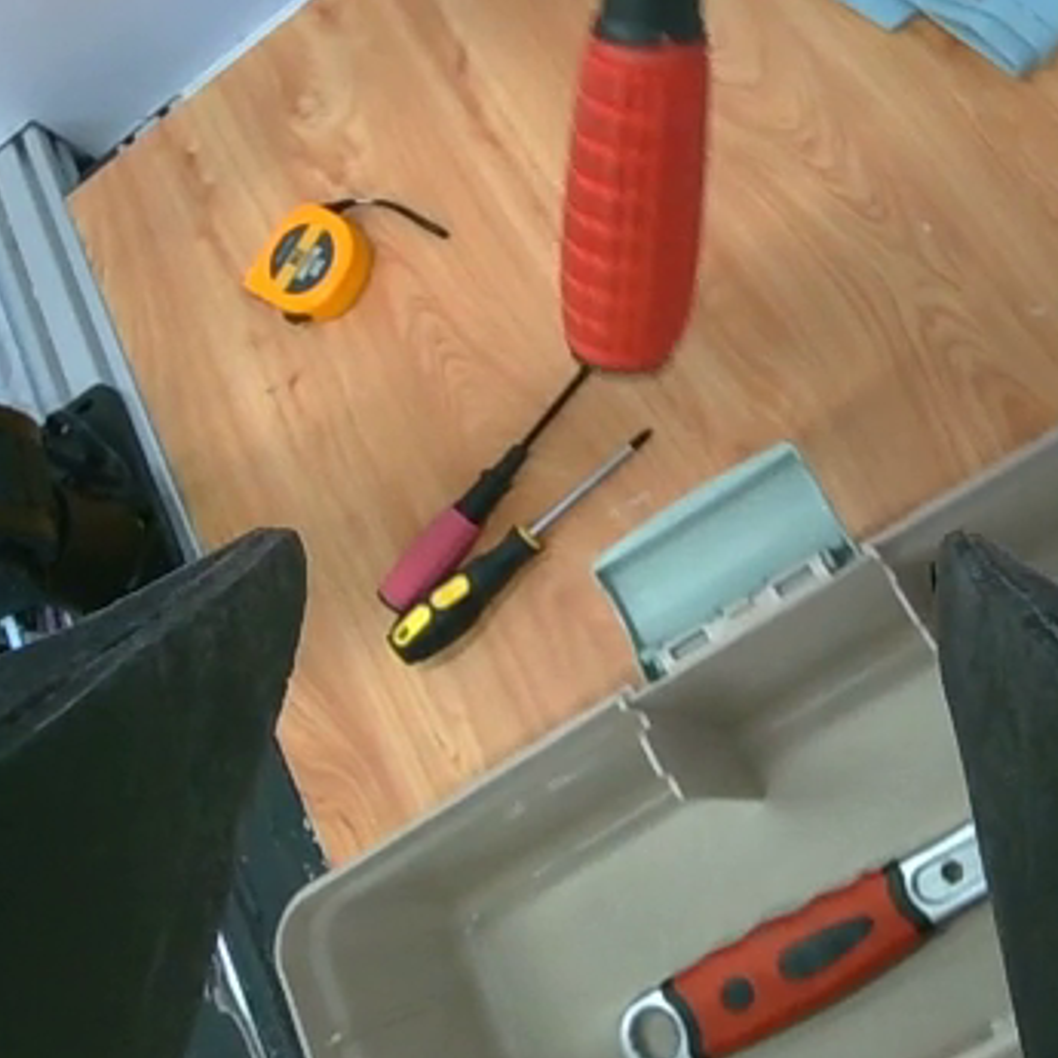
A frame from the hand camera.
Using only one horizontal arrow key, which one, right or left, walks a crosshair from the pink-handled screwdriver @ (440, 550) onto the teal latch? Right
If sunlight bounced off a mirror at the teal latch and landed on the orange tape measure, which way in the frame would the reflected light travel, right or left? Left
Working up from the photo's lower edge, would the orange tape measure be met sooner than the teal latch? No
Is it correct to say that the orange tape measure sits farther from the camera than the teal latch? Yes
